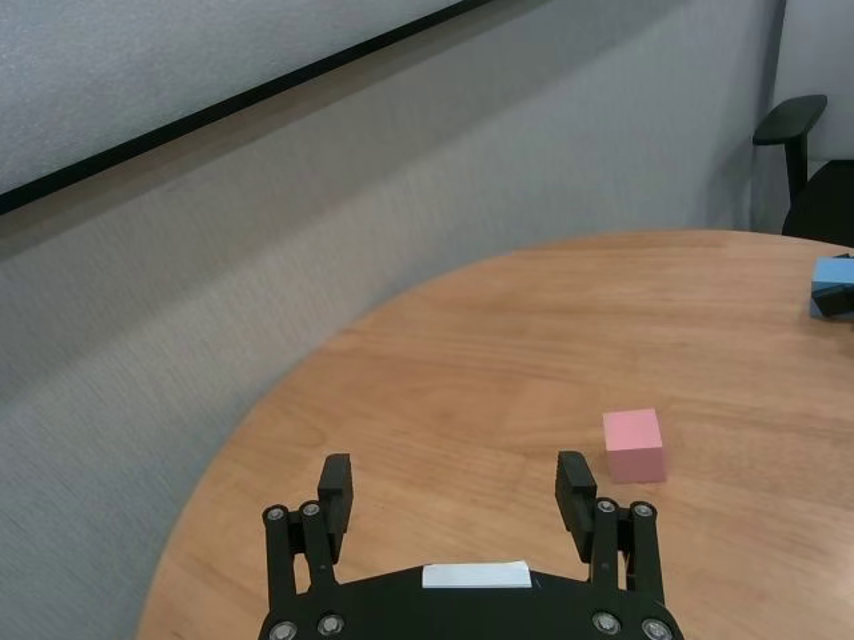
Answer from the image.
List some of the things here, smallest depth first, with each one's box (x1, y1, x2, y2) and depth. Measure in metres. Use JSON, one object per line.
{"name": "pink cube", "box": [603, 409, 666, 484], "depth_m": 0.294}
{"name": "blue block", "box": [810, 257, 854, 320], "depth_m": 0.356}
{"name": "black office chair", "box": [753, 0, 854, 247], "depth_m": 1.011}

